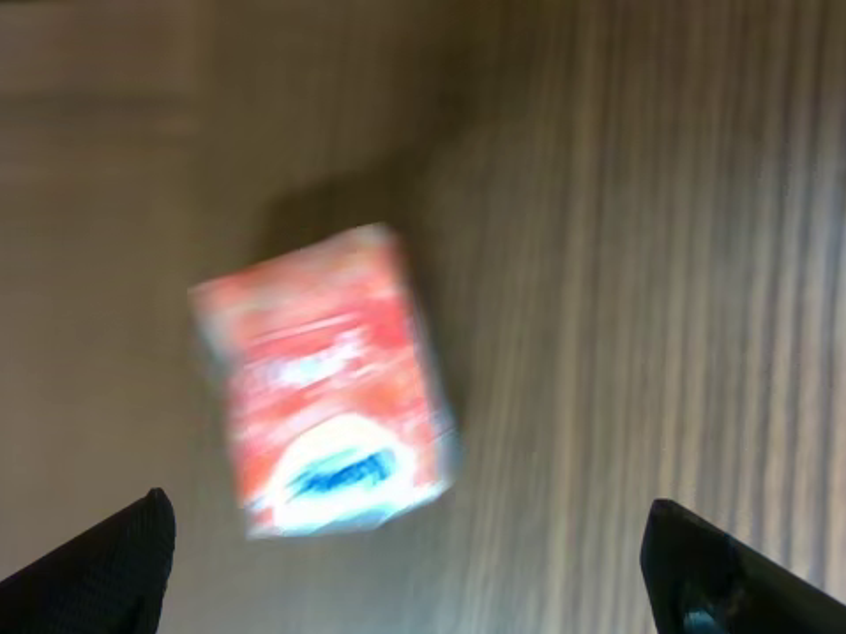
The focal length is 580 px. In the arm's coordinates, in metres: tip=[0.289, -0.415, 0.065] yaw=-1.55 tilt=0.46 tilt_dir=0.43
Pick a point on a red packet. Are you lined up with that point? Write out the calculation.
Red packet: pixel (339, 422)
Spot straight below the gripper: (458, 433)
Offset right in the picture ≈ -0.027 m
Offset up in the picture ≈ 0.007 m
Picture right, in the arm's axes = (cos(yaw), sin(yaw)) = (cos(-1.55), sin(-1.55)) = (0.021, -1.000)
Picture up, in the arm's axes = (-sin(yaw), cos(yaw)) = (1.000, 0.021)
Move = offset right · picture right + offset up · picture up = -0.027 · (0.021, -1.000) + 0.007 · (1.000, 0.021) = (0.006, 0.027) m
New position = tip + move = (0.289, -0.415) + (0.006, 0.027) = (0.295, -0.388) m
Distance to move = √(0.006² + 0.027²) = 0.028 m
Lined up (within 0.02 m)? 0.028 ≥ 0.02, so no
